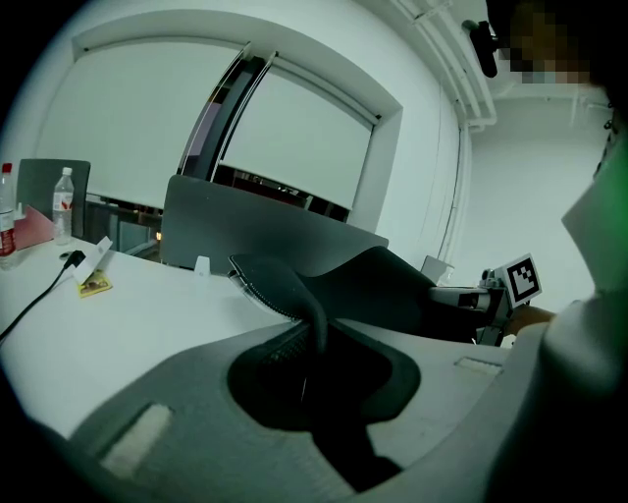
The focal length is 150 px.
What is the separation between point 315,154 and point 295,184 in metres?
0.181

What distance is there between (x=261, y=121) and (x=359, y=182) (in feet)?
1.962

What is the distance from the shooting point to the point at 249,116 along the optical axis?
0.474 meters

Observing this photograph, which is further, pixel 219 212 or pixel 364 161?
pixel 364 161

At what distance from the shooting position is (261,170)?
0.565 metres

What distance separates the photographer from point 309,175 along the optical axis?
0.659 metres

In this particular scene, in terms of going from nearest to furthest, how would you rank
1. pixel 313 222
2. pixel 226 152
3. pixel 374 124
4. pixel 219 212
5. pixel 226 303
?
1. pixel 226 303
2. pixel 219 212
3. pixel 313 222
4. pixel 226 152
5. pixel 374 124

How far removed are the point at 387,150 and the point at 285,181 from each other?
0.557 metres

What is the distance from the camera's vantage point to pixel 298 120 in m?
0.562

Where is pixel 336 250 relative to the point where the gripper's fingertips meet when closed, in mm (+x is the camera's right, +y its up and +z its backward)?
(65, 48, -391)

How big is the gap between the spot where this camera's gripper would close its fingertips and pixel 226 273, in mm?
375

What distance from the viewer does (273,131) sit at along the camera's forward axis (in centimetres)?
53.4

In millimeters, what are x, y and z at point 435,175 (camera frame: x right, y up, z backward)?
(890, 541, -849)

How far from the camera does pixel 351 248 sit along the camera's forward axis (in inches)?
20.75

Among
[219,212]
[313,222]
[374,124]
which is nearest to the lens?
[219,212]

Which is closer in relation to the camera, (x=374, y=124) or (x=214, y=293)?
(x=214, y=293)

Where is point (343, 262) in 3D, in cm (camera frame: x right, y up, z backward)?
(10.7, -5.2, -53.1)

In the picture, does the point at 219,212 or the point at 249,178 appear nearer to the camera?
the point at 219,212

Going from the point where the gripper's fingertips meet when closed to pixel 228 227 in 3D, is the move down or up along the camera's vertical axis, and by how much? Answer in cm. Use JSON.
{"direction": "up", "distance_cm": 10.8}

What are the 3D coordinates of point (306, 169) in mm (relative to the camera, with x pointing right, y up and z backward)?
(-37, 371, -645)

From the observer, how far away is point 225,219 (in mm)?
342

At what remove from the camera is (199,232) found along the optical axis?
32.4 cm

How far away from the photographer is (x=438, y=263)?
0.871m

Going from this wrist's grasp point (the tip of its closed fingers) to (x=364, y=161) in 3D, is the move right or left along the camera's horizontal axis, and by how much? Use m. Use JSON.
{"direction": "right", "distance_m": 0.285}

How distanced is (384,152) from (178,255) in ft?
3.202

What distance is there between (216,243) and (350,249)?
42.8cm

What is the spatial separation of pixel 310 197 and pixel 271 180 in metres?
0.211
